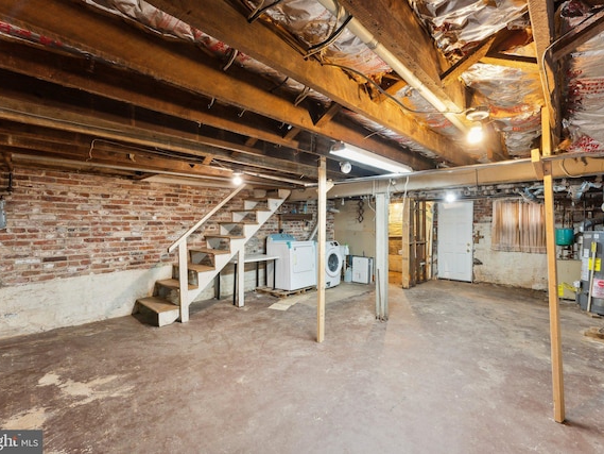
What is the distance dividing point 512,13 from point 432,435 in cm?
225

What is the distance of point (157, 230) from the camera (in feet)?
14.7

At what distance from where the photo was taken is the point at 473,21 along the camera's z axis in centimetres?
111

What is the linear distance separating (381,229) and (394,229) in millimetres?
3387

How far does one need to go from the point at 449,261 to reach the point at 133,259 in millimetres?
6324

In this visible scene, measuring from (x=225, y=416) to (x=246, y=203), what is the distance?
3.55 metres

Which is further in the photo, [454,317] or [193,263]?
[193,263]

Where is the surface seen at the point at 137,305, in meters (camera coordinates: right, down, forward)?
(-2.38, 1.14, 4.30)

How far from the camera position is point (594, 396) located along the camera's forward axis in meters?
2.24

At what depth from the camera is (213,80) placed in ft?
4.90

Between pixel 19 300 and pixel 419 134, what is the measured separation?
467cm

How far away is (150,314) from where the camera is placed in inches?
155

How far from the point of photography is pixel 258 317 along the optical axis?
4.09 metres

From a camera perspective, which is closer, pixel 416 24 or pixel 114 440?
pixel 416 24

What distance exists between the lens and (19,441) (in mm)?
1854

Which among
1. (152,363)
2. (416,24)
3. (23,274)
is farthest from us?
(23,274)

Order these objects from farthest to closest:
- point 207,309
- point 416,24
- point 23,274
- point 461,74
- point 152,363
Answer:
point 207,309 → point 23,274 → point 152,363 → point 461,74 → point 416,24

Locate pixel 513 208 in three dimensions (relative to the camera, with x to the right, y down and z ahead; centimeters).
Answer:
(430, -37, 584)

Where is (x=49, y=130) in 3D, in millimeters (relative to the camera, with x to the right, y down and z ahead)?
(-2026, -776, 2398)

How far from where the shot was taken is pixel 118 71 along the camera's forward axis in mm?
1612

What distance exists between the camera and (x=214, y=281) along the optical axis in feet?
16.7

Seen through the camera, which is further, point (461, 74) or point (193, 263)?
point (193, 263)

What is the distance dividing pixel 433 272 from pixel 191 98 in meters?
6.54
